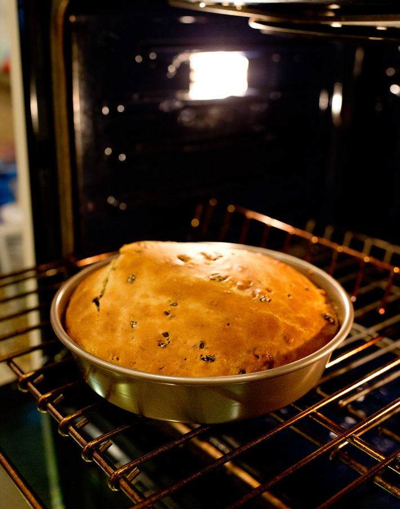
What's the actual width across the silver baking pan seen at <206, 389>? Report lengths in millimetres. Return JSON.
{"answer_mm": 202}
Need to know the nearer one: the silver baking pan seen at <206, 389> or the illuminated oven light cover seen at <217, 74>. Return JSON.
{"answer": "silver baking pan"}
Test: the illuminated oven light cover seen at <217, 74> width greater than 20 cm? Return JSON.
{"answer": false}
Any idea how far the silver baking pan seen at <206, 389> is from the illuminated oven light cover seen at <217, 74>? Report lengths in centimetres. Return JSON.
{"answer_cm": 44.4}
